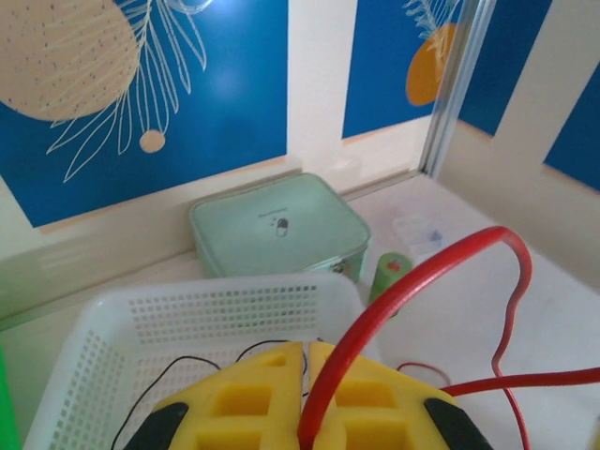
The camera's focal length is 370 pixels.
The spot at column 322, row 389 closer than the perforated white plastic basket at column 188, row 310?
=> yep
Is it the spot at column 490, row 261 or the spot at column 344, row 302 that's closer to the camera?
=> the spot at column 344, row 302
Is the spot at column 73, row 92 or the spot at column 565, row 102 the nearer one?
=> the spot at column 73, row 92
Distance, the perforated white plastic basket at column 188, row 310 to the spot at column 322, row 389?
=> 47.5 cm
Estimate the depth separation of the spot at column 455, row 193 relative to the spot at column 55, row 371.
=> 50.8 cm
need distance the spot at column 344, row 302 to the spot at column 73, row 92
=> 42.7 cm
